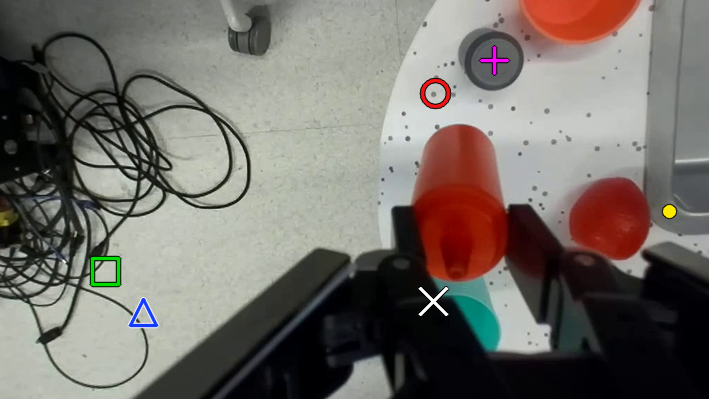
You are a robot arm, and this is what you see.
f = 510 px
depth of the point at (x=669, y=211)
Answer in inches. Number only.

11.6

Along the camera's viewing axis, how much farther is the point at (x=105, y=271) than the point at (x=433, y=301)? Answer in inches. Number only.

37.7

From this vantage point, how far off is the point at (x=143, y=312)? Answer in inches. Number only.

42.6

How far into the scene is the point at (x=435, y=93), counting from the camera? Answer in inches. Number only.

11.8

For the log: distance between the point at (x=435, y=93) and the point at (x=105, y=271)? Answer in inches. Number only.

37.8

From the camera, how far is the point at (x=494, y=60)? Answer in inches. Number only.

9.3

